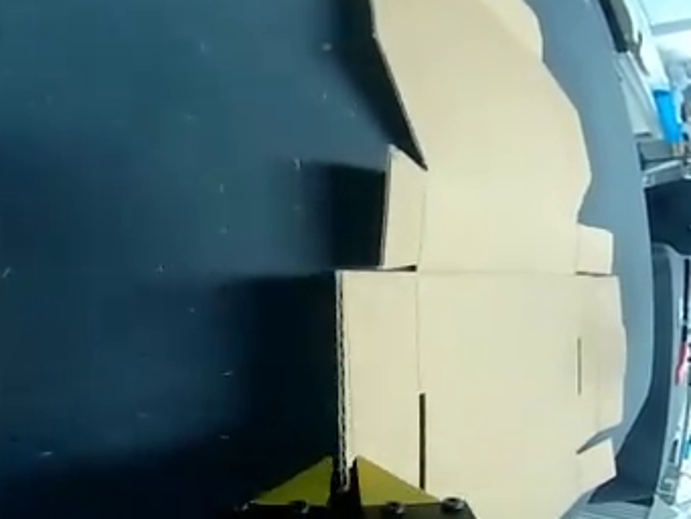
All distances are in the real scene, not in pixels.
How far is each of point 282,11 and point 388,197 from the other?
0.076 meters

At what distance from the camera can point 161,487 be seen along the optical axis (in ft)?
0.287

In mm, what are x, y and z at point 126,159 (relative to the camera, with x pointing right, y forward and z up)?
(-53, 93, 26)

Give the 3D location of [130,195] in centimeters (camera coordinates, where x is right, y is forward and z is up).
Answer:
(-5.1, 9.3, 1.7)

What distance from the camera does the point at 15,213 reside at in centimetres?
7.3

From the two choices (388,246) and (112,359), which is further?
(388,246)

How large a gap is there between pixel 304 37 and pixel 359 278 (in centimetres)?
8.6

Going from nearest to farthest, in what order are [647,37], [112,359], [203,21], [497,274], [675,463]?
[112,359] → [203,21] → [497,274] → [647,37] → [675,463]

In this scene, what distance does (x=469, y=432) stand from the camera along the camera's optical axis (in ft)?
0.559

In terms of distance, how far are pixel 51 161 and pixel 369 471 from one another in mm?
107

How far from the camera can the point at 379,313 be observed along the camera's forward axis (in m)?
0.136

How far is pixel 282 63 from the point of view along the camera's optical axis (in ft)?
0.415

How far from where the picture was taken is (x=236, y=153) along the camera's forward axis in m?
0.113

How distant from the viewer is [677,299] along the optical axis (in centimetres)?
96.9

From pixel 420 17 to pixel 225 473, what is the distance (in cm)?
19.3

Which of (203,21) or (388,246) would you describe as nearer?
(203,21)

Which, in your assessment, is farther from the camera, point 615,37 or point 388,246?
point 615,37

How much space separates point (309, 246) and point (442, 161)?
7.2 centimetres

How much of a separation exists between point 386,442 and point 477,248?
9.1cm

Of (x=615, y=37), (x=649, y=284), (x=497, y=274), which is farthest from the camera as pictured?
(x=615, y=37)

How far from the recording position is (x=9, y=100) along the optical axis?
7.2 centimetres

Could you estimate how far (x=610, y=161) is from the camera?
1.385 feet

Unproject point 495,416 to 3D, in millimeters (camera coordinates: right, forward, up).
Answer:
(73, 186, -74)
